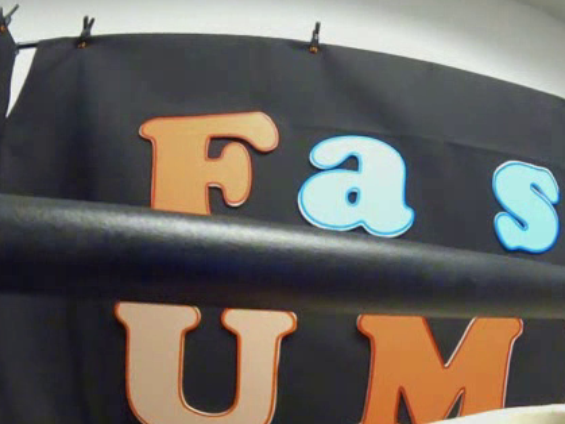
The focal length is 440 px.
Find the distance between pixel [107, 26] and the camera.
1.064 metres.
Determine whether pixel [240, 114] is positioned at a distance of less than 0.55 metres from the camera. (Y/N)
N
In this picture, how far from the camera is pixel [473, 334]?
Close to 0.782 metres.
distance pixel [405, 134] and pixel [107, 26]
I'd say 0.889 metres.
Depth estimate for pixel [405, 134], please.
I'd say 0.961 metres.
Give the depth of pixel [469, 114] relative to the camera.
I'd say 1.014 metres.
